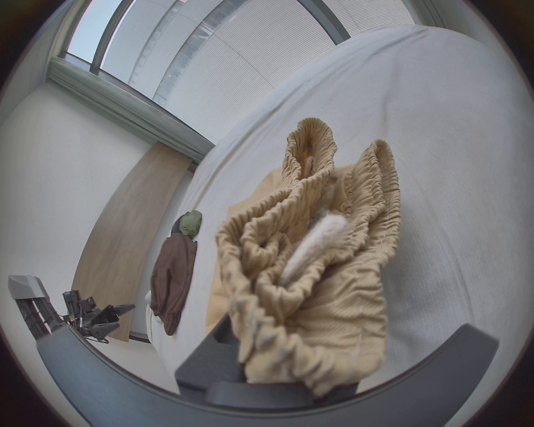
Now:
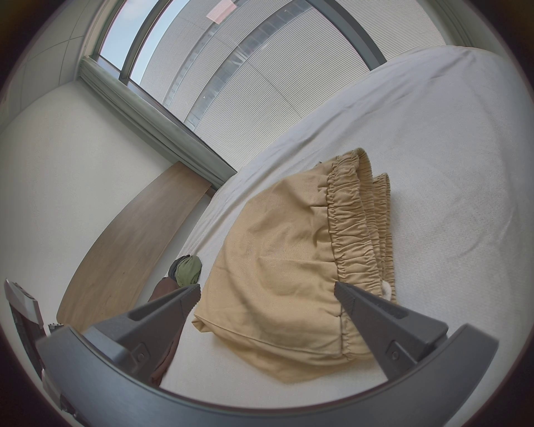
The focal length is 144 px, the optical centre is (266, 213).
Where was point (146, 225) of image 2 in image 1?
[138, 204]
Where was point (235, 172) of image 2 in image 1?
[213, 144]
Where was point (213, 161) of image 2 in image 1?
[191, 136]
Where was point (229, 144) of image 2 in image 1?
[205, 119]
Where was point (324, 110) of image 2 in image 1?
[290, 82]
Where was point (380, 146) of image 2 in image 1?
[318, 107]
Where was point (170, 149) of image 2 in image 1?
[148, 131]
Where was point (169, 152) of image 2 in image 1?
[147, 133]
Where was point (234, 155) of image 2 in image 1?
[211, 129]
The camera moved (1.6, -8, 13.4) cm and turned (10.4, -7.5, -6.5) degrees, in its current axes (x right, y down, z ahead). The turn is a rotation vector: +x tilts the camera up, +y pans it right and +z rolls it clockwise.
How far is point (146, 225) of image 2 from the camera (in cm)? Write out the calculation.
Same point in image 1: (138, 204)
Lens distortion: too large to triangulate
Depth by eye ≈ 77.8 cm
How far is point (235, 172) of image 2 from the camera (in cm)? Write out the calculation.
Same point in image 1: (213, 144)
Lens distortion: too large to triangulate
Depth by eye ≈ 122.5 cm
